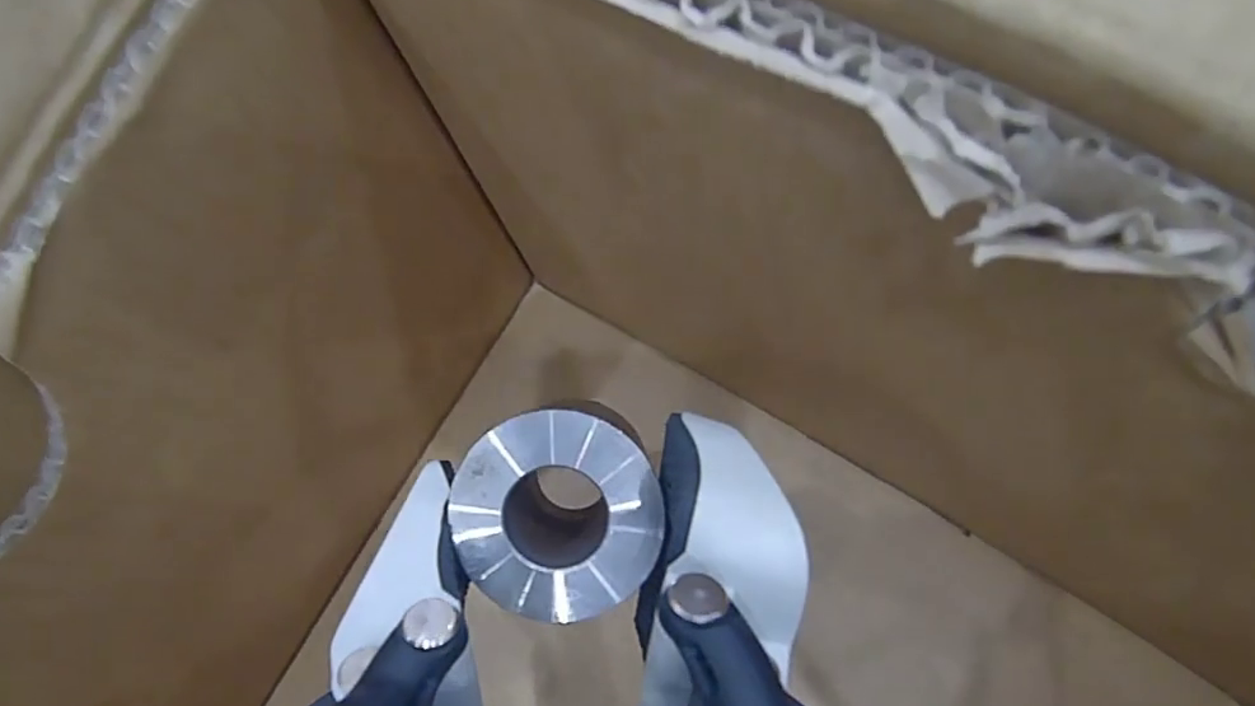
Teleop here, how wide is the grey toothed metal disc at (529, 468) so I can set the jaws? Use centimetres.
3.6 centimetres

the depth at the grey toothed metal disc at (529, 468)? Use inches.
4.1 inches

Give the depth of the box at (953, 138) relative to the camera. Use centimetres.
6.3 centimetres

